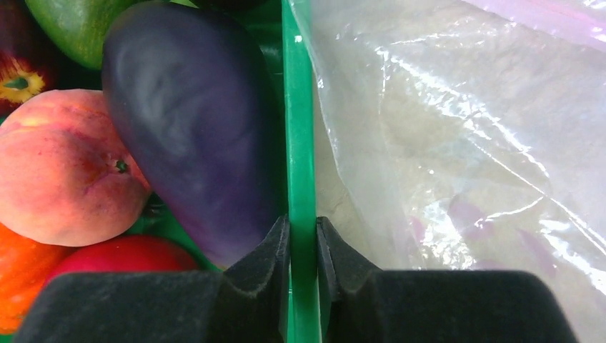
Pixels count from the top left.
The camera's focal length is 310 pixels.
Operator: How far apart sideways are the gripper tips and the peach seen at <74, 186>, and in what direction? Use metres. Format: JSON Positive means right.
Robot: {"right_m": -0.102}
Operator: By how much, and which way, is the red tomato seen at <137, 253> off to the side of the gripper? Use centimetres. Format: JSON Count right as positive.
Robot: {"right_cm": -8.8}
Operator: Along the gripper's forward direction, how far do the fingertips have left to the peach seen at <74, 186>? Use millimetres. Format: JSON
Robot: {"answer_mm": 8}
